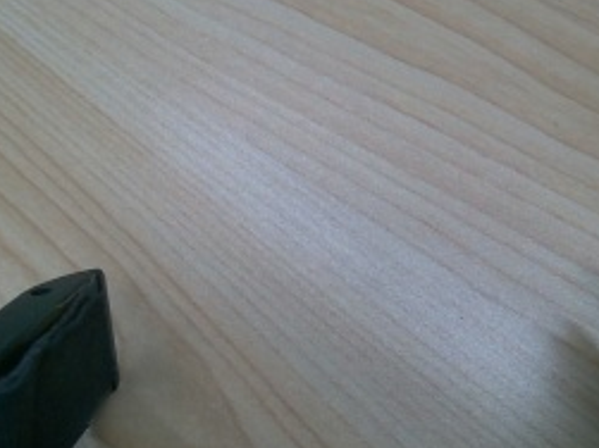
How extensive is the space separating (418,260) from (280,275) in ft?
0.12

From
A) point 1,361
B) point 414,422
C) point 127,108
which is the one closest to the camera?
point 1,361

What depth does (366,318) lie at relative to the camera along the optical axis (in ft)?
0.42

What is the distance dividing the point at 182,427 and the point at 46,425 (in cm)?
5.4

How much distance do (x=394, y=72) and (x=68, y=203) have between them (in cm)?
10.6

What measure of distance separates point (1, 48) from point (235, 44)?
7.7cm

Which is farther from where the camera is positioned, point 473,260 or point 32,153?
point 32,153

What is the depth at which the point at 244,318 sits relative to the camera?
0.13 metres

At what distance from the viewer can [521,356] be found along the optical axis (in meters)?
0.12

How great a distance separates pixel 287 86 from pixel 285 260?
0.195 ft

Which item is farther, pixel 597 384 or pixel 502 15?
pixel 502 15

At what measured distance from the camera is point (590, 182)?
145 millimetres

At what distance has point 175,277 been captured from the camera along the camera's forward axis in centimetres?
13.6

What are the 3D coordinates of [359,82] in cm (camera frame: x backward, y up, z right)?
(-16.5, 4.5, 1.9)

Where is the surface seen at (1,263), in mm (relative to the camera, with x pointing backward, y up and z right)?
(-140, -11, -79)

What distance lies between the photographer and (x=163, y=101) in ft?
0.54

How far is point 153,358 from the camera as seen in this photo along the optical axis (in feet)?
0.41

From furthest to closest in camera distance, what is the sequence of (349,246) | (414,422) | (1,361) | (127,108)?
(127,108)
(349,246)
(414,422)
(1,361)

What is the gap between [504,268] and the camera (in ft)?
0.44

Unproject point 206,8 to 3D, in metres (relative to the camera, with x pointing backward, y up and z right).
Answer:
(-0.183, 0.074, -0.032)

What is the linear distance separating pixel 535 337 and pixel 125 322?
102 millimetres

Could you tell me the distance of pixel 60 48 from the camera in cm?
17.6

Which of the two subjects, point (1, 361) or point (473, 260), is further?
point (473, 260)
